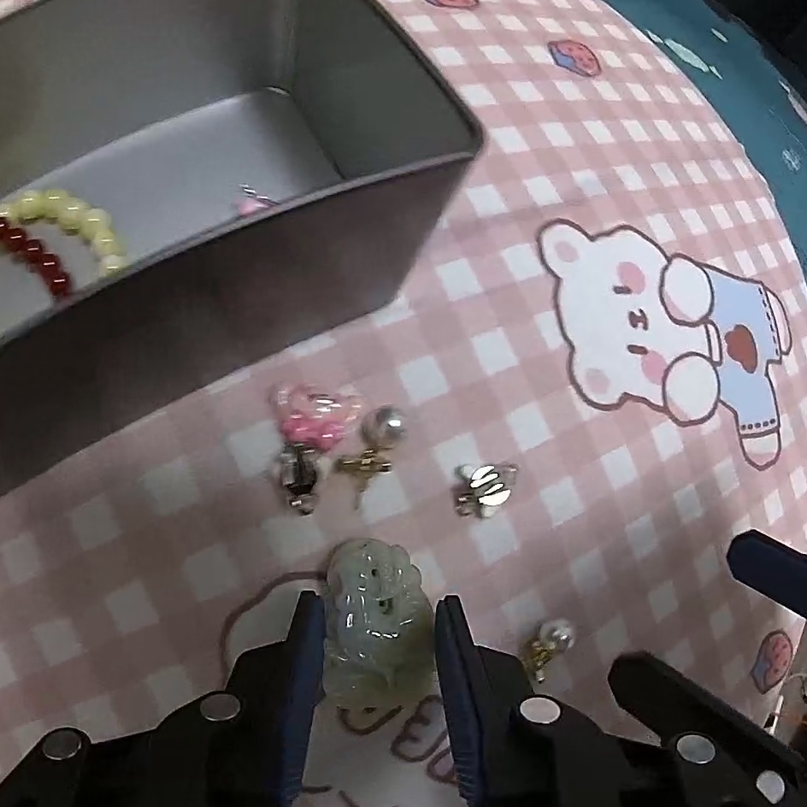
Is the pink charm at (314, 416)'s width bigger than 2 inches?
No

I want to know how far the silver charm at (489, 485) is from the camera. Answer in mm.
141

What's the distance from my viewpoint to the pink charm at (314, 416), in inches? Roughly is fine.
5

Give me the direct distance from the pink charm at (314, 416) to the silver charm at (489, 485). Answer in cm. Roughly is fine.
5

